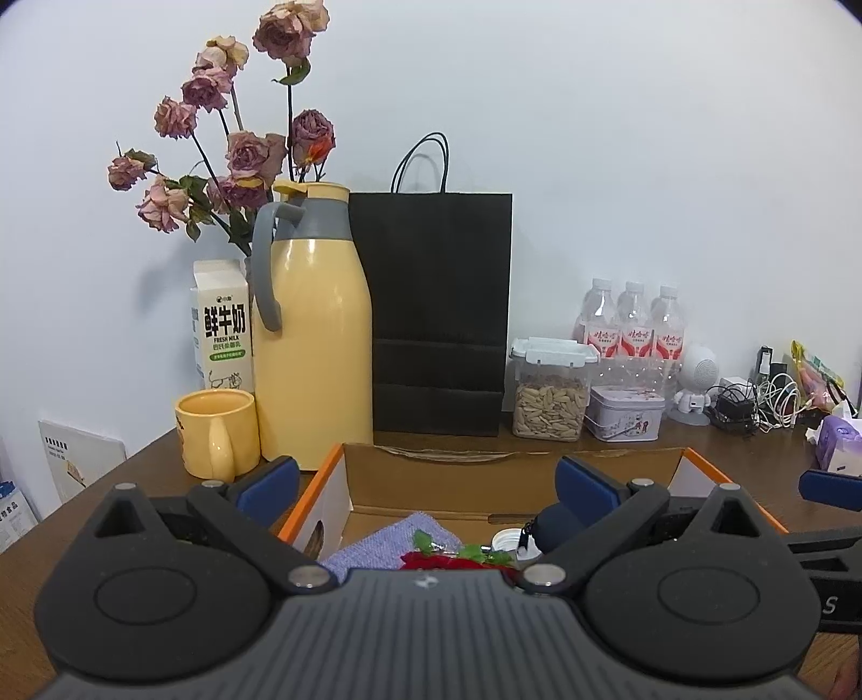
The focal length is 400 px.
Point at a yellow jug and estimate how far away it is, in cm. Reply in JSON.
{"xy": [313, 334], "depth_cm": 39.5}
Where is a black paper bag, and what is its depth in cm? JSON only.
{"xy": [437, 318], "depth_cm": 52.8}
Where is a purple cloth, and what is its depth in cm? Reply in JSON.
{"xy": [388, 541], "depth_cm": 23.1}
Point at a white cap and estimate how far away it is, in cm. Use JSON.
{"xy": [507, 539], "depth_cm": 29.0}
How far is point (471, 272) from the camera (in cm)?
51.0
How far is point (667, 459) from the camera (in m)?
0.326
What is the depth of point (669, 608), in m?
0.044
